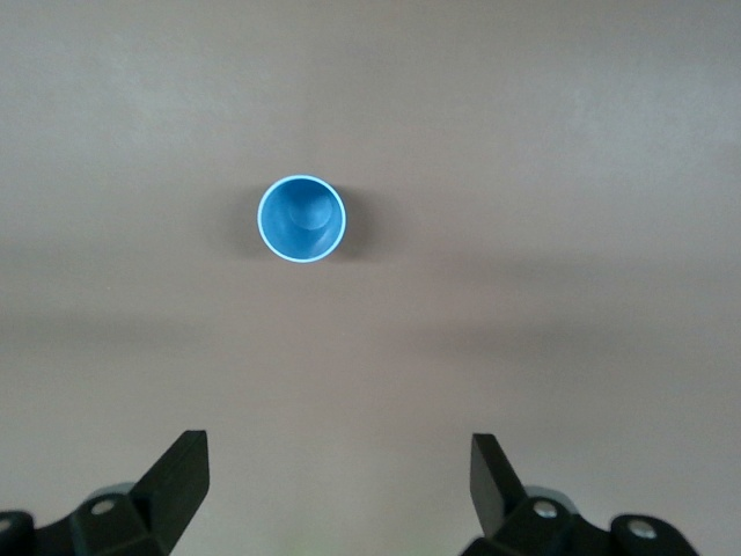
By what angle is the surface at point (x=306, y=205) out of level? 7°.
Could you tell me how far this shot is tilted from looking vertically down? 14°.
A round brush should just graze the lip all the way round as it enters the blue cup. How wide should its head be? 73 mm.
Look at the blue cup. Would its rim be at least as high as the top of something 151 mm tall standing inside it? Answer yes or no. No.
